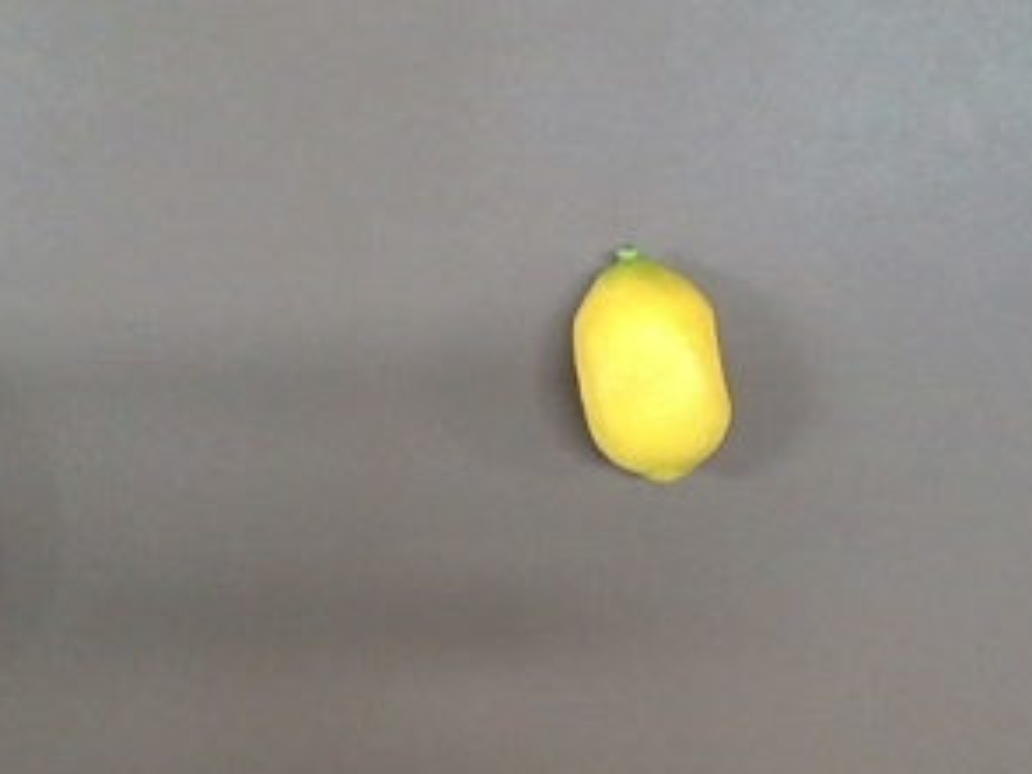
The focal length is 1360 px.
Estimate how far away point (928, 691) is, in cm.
59.5
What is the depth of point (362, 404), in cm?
59.1
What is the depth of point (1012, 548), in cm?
57.5
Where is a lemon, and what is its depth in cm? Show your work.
Pixel: (645, 341)
Edge pixels: (627, 249), (671, 479)
Apparent span = sqrt((671 - 627)^2 + (479 - 249)^2) = 234 px
Physical span: about 9.1 cm
Depth = focal length * physical span / apparent span = 1360 * 9.1 / 234 = 52.9 cm
